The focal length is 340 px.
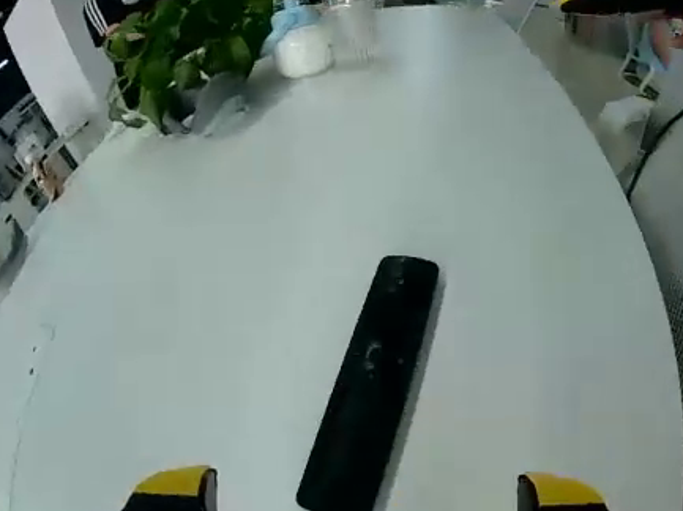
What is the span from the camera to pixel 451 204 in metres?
0.24

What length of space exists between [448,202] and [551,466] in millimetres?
190

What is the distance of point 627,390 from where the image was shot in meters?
0.12

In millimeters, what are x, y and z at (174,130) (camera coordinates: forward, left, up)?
(471, 273, 214)

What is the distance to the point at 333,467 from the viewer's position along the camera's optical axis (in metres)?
0.13

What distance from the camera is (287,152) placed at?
0.34 meters

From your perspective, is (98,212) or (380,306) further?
(98,212)

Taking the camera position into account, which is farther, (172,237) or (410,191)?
(172,237)

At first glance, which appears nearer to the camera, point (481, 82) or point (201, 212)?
point (201, 212)

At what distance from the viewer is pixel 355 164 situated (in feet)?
0.98

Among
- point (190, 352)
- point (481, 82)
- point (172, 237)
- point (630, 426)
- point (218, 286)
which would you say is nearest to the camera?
point (630, 426)

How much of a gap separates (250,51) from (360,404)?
0.51m

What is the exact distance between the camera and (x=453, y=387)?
153mm

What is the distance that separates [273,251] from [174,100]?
15.73 inches

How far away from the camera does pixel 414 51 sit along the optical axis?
53.0cm

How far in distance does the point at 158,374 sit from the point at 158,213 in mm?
209

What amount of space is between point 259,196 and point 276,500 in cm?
24.8

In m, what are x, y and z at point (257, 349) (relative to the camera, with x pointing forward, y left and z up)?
(0.196, 0.053, -0.057)

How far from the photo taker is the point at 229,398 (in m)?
0.18

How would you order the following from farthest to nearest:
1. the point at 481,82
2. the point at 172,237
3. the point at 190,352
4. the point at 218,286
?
the point at 481,82 > the point at 172,237 > the point at 218,286 > the point at 190,352

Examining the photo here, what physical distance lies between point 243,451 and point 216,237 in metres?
0.18

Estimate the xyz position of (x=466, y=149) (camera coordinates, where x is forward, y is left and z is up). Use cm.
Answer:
(28.3, -11.2, 10.2)

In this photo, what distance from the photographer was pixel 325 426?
0.478 feet
